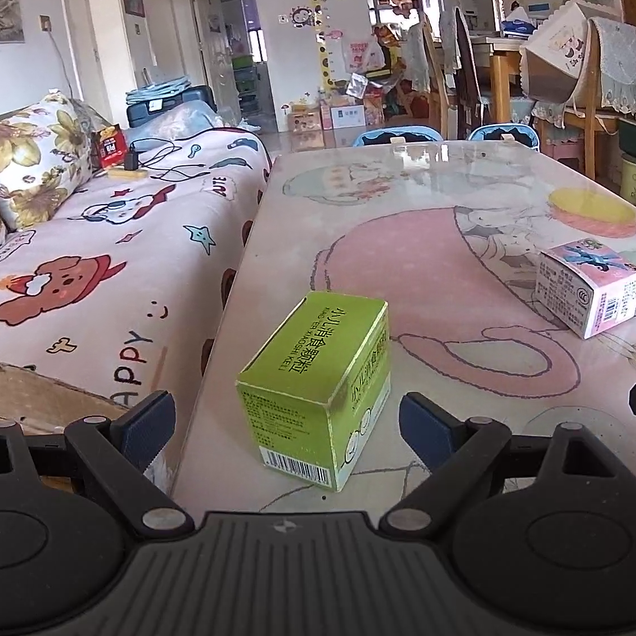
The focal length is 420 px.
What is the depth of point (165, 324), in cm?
48.1
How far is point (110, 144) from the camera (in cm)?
141.0
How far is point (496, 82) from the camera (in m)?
1.612
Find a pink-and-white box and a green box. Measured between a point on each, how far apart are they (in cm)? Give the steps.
Pink-and-white box: pixel (585, 282), depth: about 22.0 cm
Green box: pixel (313, 391), depth: about 15.7 cm
Offset in the image plane: about 18.8 cm
Depth offset = 22.0 - 15.7 = 6.3 cm
Distance = sqrt(offset in the image plane^2 + depth offset^2) = sqrt(18.8^2 + 6.3^2) = 19.8 cm
